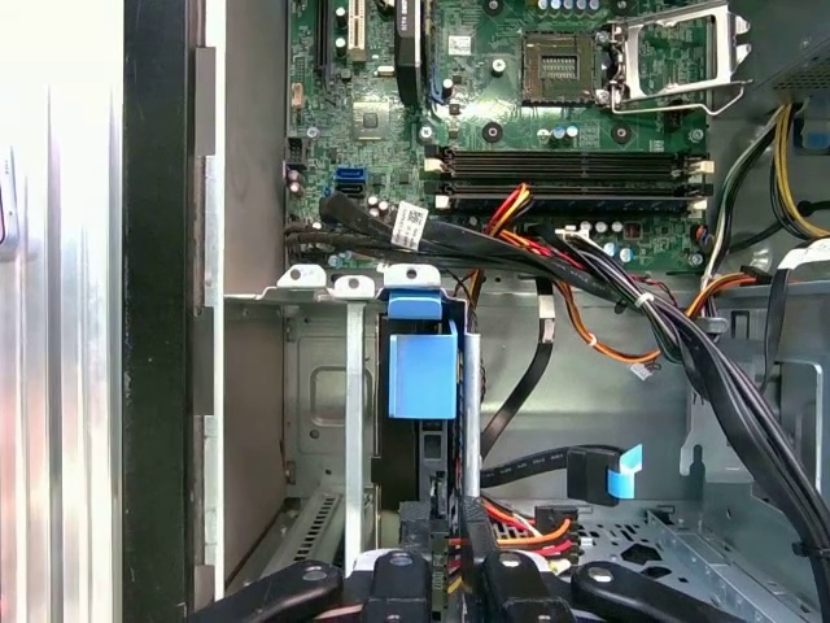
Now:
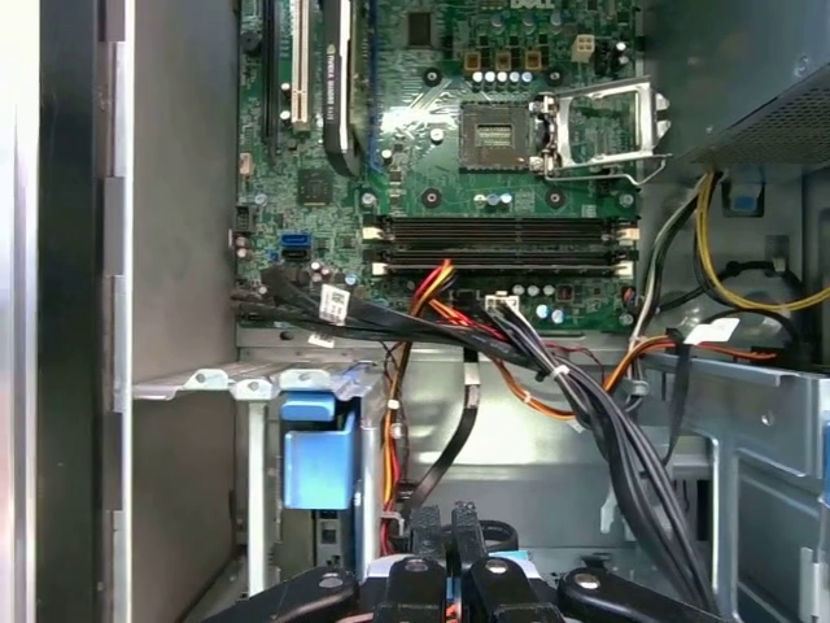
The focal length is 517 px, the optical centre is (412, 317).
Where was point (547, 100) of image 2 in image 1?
[615, 29]
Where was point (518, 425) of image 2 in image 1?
[577, 374]
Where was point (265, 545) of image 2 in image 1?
[363, 459]
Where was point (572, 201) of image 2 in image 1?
[639, 137]
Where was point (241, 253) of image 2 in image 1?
[294, 188]
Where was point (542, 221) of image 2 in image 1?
[609, 155]
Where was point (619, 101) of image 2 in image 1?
[689, 32]
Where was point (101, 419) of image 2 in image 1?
[192, 314]
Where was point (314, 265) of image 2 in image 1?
[371, 200]
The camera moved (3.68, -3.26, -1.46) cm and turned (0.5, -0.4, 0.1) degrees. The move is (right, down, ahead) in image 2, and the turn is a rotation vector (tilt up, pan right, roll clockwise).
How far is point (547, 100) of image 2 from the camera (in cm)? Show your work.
Same point in image 1: (615, 29)
Lens distortion: small
Without the rotation = (615, 29) rotated by (-0.5, 0.4, -0.1) degrees = (618, 34)
Shift in x = 618 - 547 = 71 px
Pixels from centre = 618 - 412 = 206 px
Depth = (focal length * move right - pixels from centre * move ahead) / shift = (517 * 3.68 - 206 * (-1.46)) / 71 = (1902.56 - (-300.76)) / 71 = 2203.32 / 71 = 31.0 cm
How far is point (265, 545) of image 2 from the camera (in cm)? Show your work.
Same point in image 1: (363, 459)
Lens distortion: small
Without the rotation = (363, 459) rotated by (-0.5, 0.4, -0.1) degrees = (367, 464)
Shift in x = 367 - 265 = 102 px
Pixels from centre = 367 - 412 = -45 px
Depth = (focal length * move right - pixels from centre * move ahead) / shift = (517 * 3.68 - (-45) * (-1.46)) / 102 = (1902.56 - 65.7) / 102 = 1836.86 / 102 = 18.0 cm
